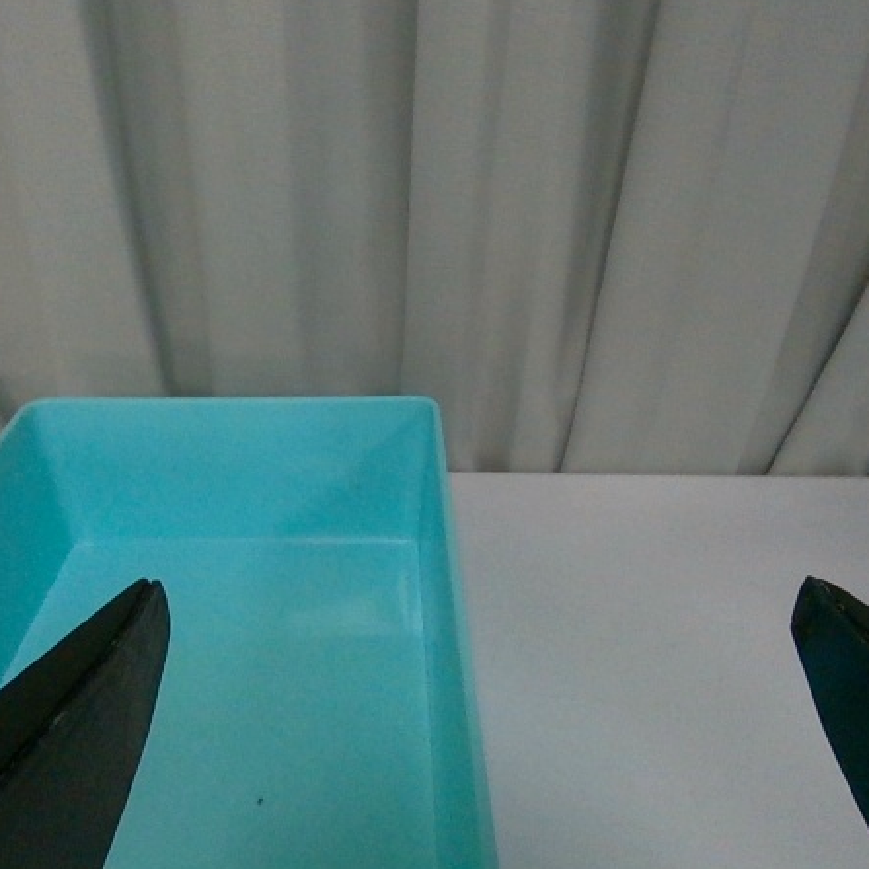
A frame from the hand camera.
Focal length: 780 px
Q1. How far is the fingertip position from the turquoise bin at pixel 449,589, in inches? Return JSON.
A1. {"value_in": 9.4}

